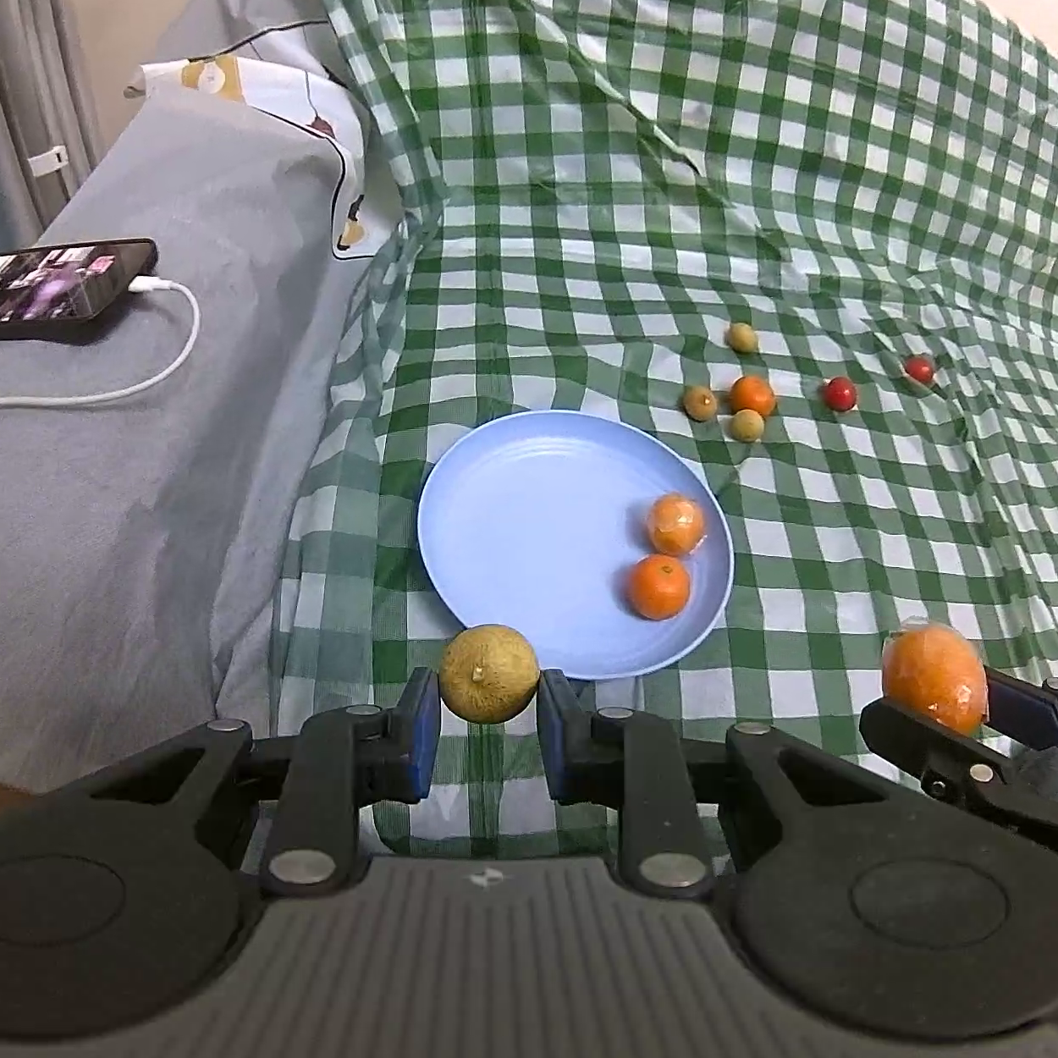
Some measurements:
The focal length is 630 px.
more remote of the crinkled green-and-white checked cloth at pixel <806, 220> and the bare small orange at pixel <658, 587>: the crinkled green-and-white checked cloth
